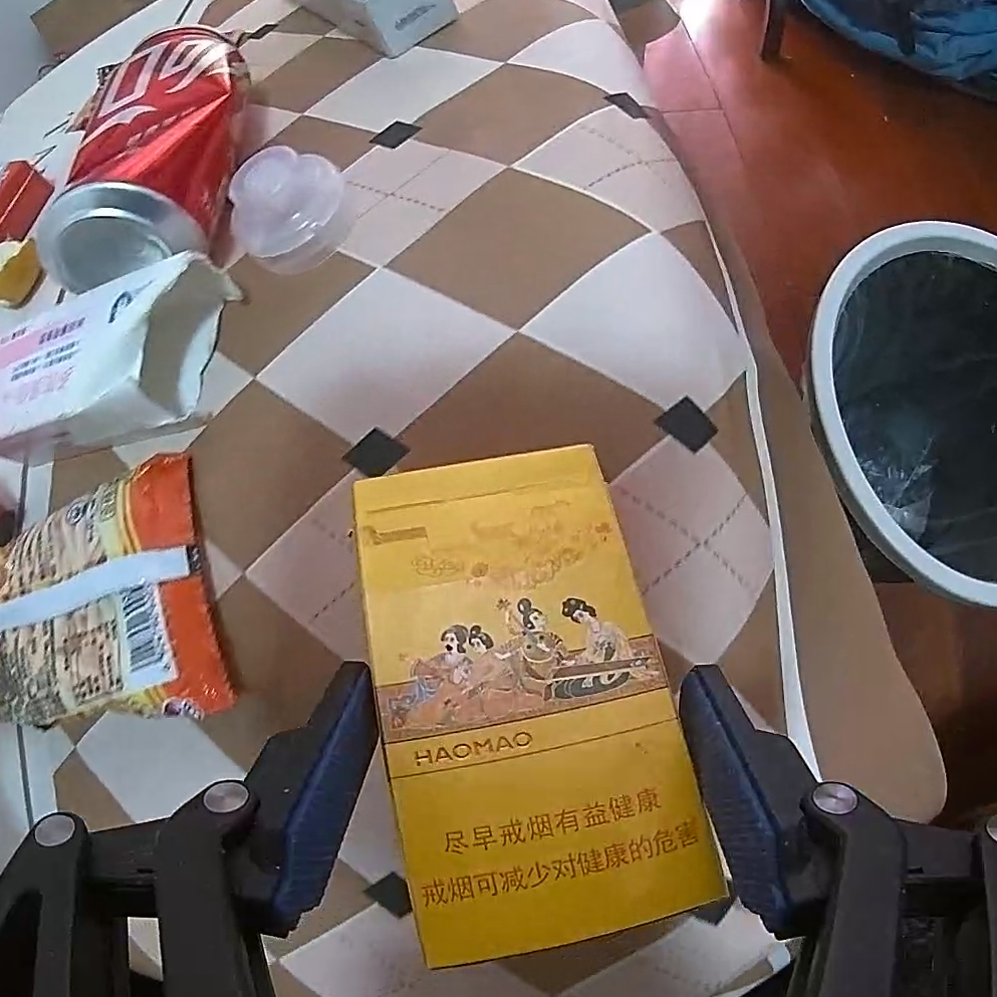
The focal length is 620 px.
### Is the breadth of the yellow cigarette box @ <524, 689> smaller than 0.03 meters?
nope

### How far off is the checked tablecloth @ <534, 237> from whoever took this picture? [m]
0.170 meters

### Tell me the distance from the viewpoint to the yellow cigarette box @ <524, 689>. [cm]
11.2 centimeters

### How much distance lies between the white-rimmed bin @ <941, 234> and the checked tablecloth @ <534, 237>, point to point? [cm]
32.0 centimeters

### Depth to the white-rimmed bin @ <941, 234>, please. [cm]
30.7 centimeters

